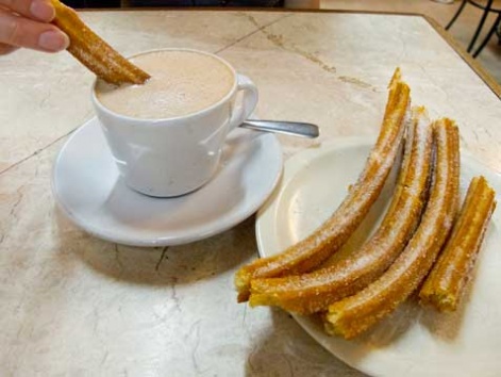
> Estimate the actual length of the white plate at (163, 216).
0.143 metres.
> How far should the jaws open to grab the white coffee cup at (174, 141)?
0.094 metres.
> When you look at this picture and think about how far things are from the camera, which would you say is nearer, the white coffee cup at (174, 141) or the metal spoon?
The white coffee cup.
> How far does the camera sit from the white plate at (163, 216)?
0.438 metres.
